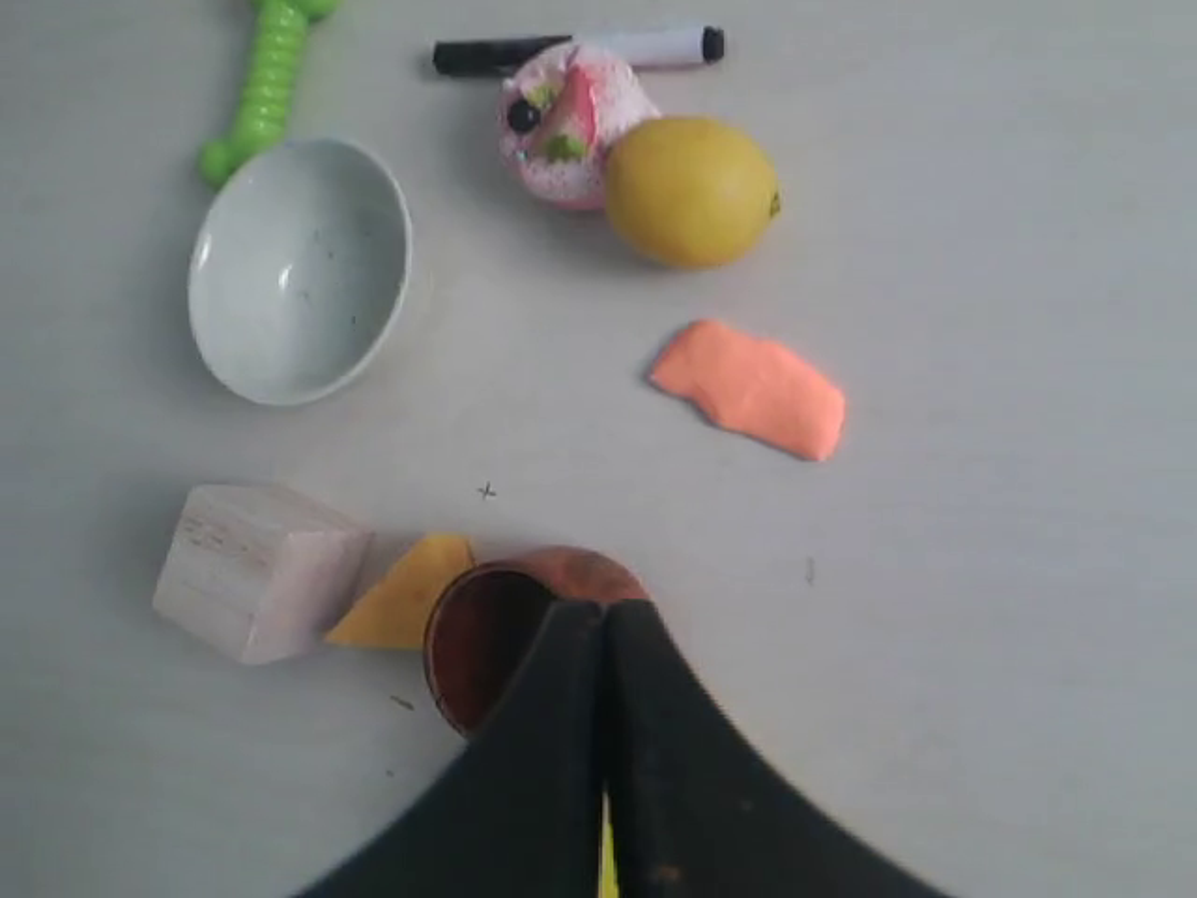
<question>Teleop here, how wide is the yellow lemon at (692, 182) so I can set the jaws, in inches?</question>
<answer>2.6 in.</answer>
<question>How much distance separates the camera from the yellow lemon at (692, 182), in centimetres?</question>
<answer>34.0 cm.</answer>
